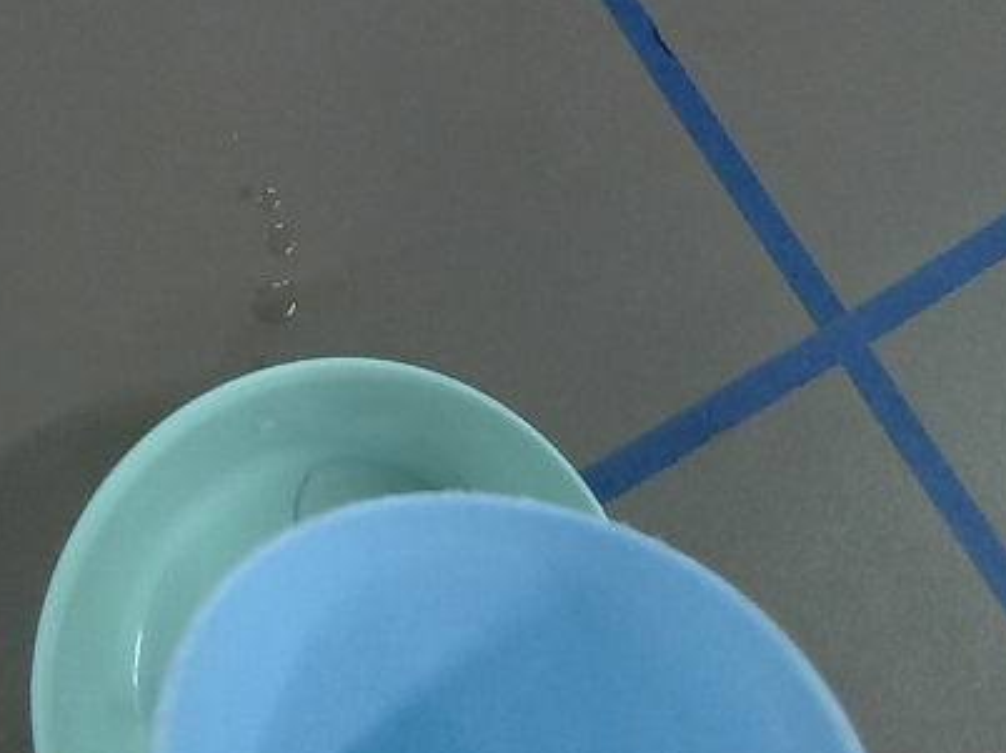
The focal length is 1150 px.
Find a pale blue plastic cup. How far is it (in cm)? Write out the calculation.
Pixel: (464, 661)
Edge pixels: (173, 662), (807, 662)
Span in pixels = 807 − 173 = 634 px
Actual span ≈ 8.2 cm
Depth = focal length × actual span ÷ span in pixels = 1150 × 8.2 ÷ 634 = 14.9 cm
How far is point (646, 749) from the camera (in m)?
0.16
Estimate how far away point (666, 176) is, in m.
0.32
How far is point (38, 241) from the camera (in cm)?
28.9
